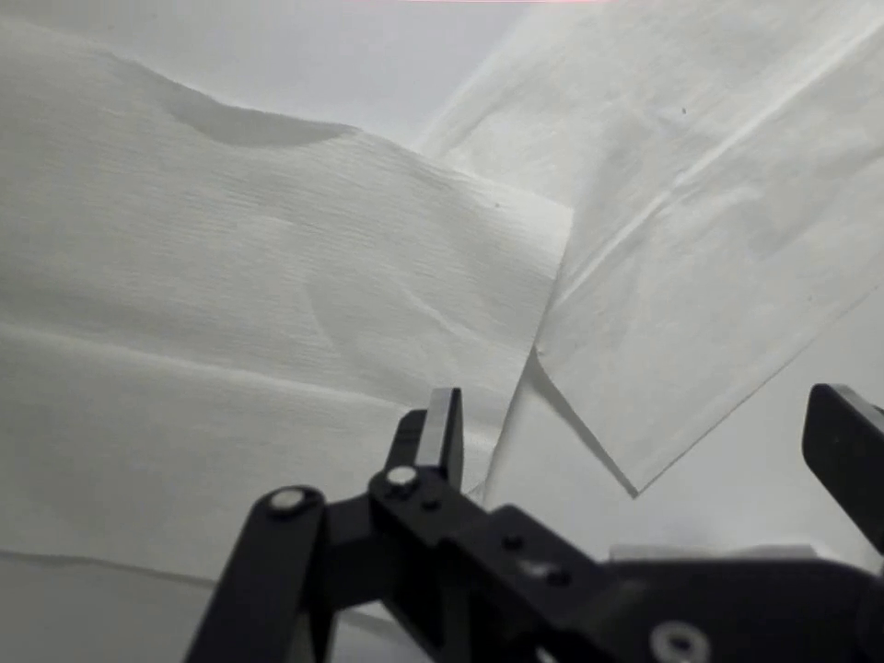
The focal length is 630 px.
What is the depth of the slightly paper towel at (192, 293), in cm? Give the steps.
Physical size: about 15.4 cm
Edges: (107, 559), (251, 111)
Size in the image = sqrt((251 - 107)^2 + (559 - 111)^2) = 471 px
Depth = focal length * physical size / size in the image = 630 * 15.4 / 471 = 20.6 cm
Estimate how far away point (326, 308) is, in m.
0.20
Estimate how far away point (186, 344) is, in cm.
19.7
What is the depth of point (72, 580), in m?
0.21
